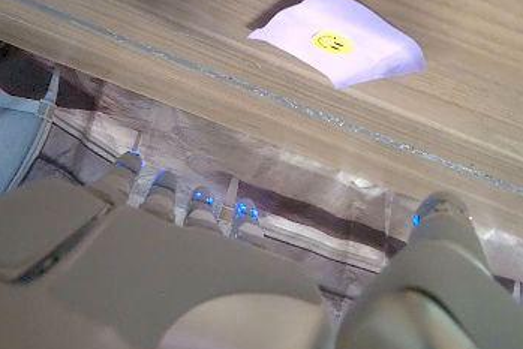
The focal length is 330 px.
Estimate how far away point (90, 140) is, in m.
0.568
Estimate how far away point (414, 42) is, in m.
0.168
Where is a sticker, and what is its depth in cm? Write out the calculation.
Location: (331, 42)
Edge pixels: (312, 40), (352, 45)
Span in the image = √((352 − 312)² + (45 − 40)²) = 40 px
Real span ≈ 2.3 cm
Distance from the camera = focal length × real span / span in the image = 330 × 2.3 / 40 = 19.0 cm
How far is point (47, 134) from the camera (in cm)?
56.7
